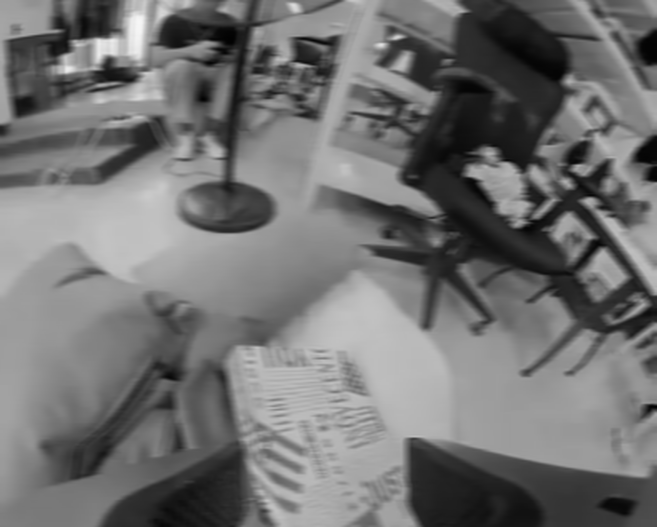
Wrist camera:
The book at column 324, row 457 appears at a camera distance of 18.8 cm.
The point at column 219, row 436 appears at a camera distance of 19.8 cm.
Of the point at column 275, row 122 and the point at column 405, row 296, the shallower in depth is the point at column 405, row 296.
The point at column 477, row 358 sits 81.2 cm from the camera.
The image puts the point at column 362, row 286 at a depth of 45.2 cm.
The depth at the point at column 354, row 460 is 20.2 cm.
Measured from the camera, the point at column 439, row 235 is 141.1 cm away.
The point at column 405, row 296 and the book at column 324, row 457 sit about 84.5 cm from each other.
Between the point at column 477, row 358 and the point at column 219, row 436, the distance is 96.0 cm.
